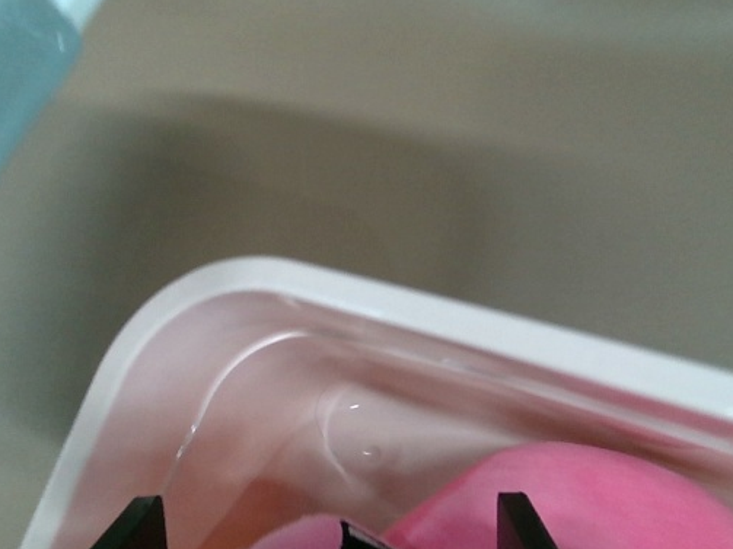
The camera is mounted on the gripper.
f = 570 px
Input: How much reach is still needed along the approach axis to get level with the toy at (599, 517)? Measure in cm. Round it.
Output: 2 centimetres.
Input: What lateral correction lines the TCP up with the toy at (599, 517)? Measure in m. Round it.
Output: 0.09 metres right.
